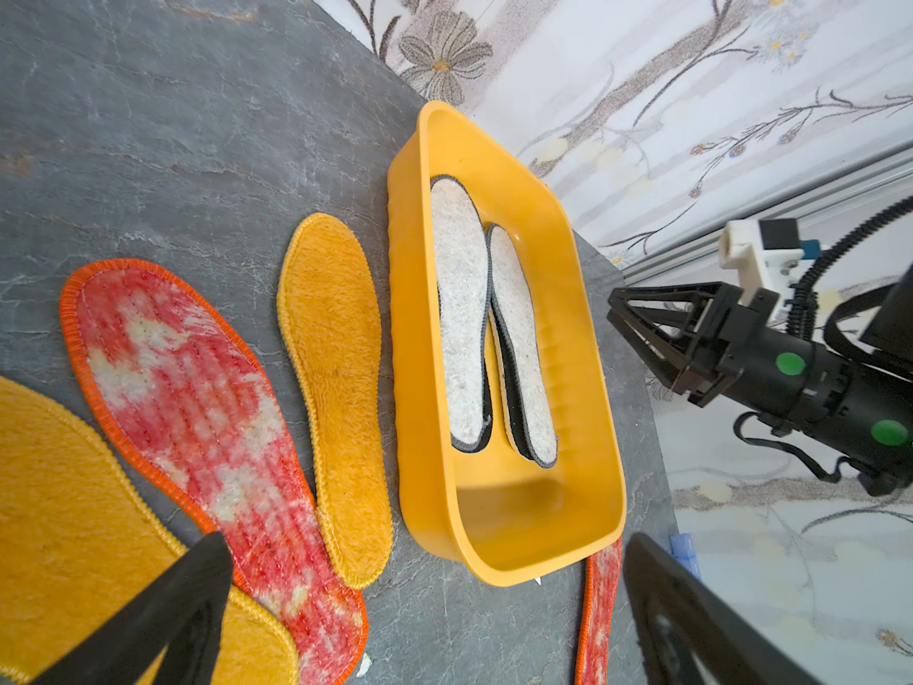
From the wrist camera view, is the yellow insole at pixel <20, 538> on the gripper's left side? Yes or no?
Yes
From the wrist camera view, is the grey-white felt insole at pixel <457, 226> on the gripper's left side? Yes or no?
No
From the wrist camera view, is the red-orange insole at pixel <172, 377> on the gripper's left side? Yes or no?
Yes
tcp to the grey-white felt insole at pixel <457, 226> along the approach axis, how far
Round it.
32 cm
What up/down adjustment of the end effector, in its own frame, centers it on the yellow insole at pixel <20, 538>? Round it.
4 cm down
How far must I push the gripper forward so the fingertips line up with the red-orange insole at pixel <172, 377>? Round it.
10 cm
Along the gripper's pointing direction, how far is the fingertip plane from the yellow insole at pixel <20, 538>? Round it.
3 cm
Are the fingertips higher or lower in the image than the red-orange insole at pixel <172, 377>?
Lower
